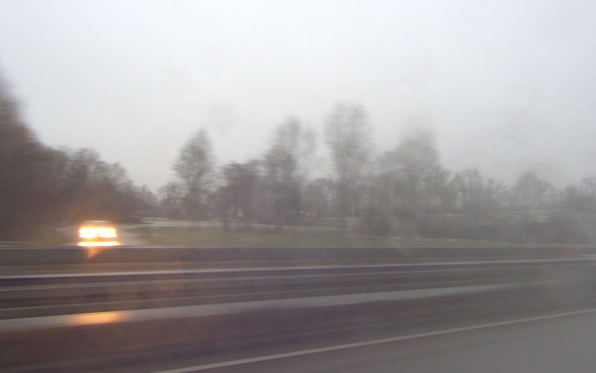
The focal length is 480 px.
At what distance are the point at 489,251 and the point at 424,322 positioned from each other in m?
3.25

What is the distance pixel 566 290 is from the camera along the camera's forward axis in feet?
37.9

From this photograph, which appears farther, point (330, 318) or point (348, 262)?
point (348, 262)

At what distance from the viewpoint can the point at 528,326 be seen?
7841mm

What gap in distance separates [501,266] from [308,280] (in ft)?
16.8

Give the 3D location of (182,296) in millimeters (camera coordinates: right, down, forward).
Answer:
(-1478, 1343, 5834)

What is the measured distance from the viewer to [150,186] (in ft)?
230

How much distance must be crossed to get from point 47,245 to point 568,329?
7675 mm

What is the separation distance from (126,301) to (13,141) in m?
35.7

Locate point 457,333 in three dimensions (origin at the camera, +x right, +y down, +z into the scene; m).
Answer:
(2.25, 2.03, 7.02)

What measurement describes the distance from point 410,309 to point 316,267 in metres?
1.70

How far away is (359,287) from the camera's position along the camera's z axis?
7.85m

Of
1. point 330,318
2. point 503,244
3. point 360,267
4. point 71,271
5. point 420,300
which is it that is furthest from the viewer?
point 503,244

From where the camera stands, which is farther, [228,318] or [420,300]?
[420,300]

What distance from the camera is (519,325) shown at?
793 centimetres

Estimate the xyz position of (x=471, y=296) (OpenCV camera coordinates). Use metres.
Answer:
(3.62, 2.25, 10.47)

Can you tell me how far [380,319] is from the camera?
7583 millimetres

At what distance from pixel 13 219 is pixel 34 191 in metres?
5.00

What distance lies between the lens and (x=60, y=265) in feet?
17.7

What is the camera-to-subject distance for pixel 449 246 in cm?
963

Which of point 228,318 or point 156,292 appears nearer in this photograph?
point 156,292

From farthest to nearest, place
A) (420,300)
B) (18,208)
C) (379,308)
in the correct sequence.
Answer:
(18,208) > (420,300) > (379,308)

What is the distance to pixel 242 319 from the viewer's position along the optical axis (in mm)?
6893
